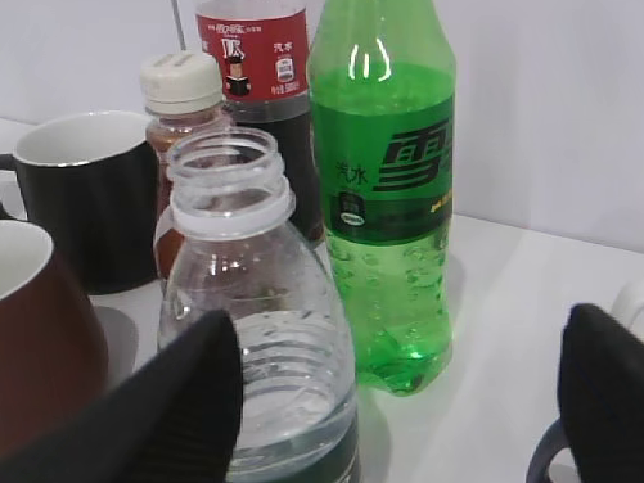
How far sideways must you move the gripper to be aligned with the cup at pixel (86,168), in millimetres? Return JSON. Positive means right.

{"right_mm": -174}

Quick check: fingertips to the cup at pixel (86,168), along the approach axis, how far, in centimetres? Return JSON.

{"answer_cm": 24.4}

